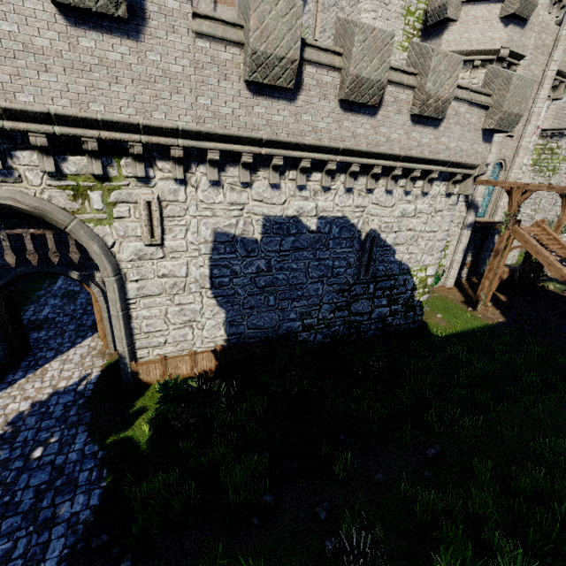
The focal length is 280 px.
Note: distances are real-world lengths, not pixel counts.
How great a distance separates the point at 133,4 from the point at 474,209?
20.9m

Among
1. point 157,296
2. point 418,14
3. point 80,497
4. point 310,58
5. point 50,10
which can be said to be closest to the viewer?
point 50,10

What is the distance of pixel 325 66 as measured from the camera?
8.25 metres

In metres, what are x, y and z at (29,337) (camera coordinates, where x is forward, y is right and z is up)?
(12.27, -10.99, -2.36)

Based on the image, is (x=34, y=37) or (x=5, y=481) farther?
(x=5, y=481)

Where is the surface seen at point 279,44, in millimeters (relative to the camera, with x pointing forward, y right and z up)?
(7133, -100, 6007)

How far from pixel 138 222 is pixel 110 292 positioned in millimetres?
2281

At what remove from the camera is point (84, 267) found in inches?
411

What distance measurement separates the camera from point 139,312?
9328 millimetres

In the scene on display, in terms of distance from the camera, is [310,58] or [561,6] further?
[561,6]

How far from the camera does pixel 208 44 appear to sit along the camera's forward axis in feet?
22.9

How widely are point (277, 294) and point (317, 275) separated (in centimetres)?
185

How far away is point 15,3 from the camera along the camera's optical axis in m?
5.54

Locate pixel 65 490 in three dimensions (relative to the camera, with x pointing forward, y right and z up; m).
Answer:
(6.96, -5.34, -5.10)

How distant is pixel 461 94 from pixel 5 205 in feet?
48.1

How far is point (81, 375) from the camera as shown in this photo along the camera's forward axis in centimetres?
1051

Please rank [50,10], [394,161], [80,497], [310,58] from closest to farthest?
[50,10] < [80,497] < [310,58] < [394,161]

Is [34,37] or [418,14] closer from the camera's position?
[34,37]

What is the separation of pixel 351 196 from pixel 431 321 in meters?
9.96

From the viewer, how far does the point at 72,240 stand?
328 inches

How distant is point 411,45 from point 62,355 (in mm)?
17320

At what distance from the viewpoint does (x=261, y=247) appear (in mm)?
10195

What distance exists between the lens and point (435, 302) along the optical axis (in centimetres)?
1905
